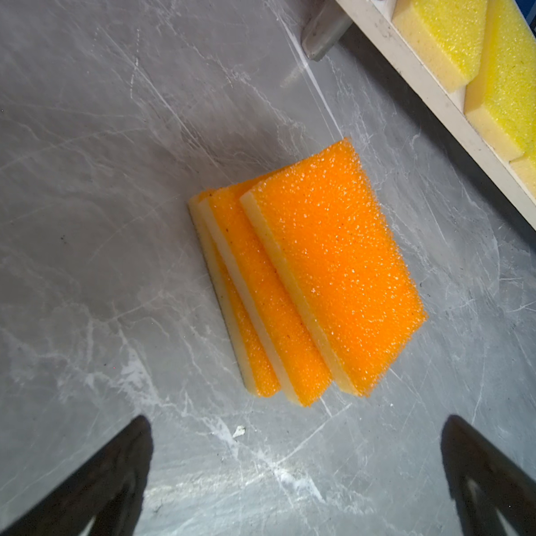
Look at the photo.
<question>Would a line sliding down from the top of the photo reach the orange-topped sponge at (313, 211) before the yellow sponge at (501, 92)? Return JSON.</question>
<answer>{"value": "no"}</answer>
<question>Would the left-right distance between the orange-topped sponge at (313, 211) and the yellow sponge at (501, 92) start shrinking if the orange-topped sponge at (313, 211) rolled toward the right of the picture? Return JSON.</question>
<answer>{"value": "yes"}</answer>
<question>If the orange-topped sponge at (313, 211) and the yellow sponge at (501, 92) traded places, would the yellow sponge at (501, 92) then be on the left or right of the orange-topped sponge at (313, 211) in the photo? Return JSON.</question>
<answer>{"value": "left"}</answer>
<question>If y increases upward from the bottom of the image, is the y of the yellow sponge at (501, 92) minus the y of the orange sponge at (253, 363) negative or positive? Return JSON.</question>
<answer>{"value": "positive"}</answer>
